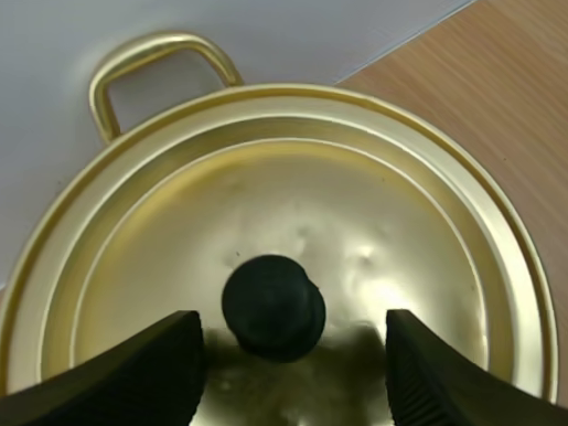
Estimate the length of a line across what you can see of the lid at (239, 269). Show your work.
Actual span: about 17.2 cm
Edge pixels: (58, 198), (555, 393)
Apparent span = sqrt((555 - 58)^2 + (393 - 198)^2) = 534 px
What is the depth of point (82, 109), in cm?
15.5
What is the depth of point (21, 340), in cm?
13.0
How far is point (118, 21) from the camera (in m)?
0.138
